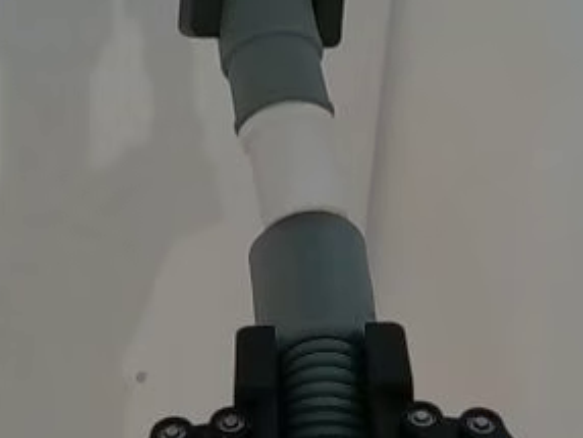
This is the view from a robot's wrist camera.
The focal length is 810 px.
Query: How far away from the viewer does the spot at [435, 108] sit? Give it in mm. Reply in plain English.
Result: Maybe 489 millimetres.
Query: What is the depth value of the spot at [72, 45]? Give it in mm. Reply in plain English.
Result: Around 376 millimetres.
Query: Give the depth of the spot at [345, 324] relative to the camera. Give it in mm. Reply in plain English.
Result: I'd estimate 170 millimetres.
Query: Which one is closer up, the spot at [111, 35] or the spot at [447, 64]? Reply in plain English.
Result: The closer one is the spot at [111, 35].
